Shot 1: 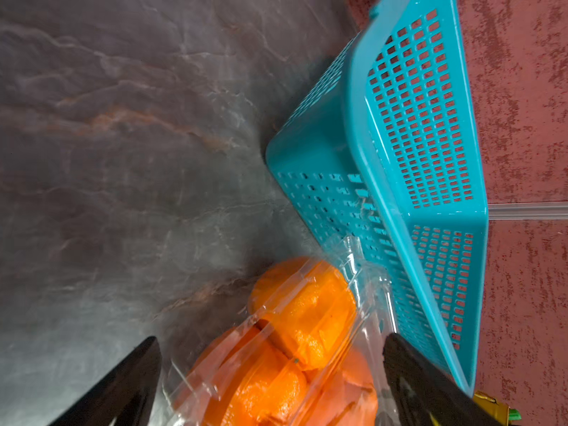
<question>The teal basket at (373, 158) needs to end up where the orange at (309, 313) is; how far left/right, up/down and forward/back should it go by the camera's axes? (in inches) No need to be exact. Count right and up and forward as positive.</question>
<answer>-1, -3, +2</answer>
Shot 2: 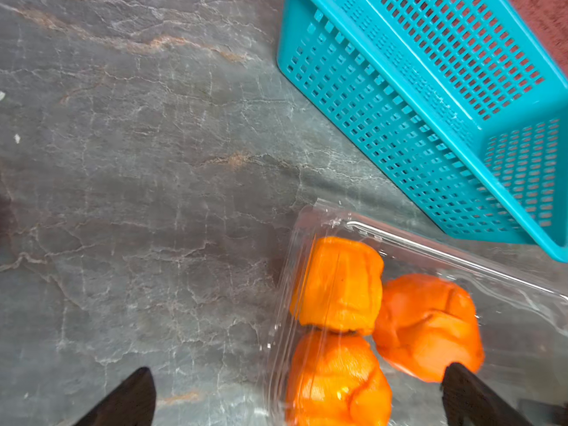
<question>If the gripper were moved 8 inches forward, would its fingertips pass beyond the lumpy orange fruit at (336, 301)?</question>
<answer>Yes</answer>
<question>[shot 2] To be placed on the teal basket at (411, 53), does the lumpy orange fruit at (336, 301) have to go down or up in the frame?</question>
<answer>up</answer>
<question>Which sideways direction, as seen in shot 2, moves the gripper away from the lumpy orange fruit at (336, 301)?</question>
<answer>left</answer>
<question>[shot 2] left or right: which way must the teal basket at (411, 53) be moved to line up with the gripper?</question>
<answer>left</answer>
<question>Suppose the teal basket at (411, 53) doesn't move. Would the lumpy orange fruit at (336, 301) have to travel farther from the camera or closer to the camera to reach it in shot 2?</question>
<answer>farther</answer>
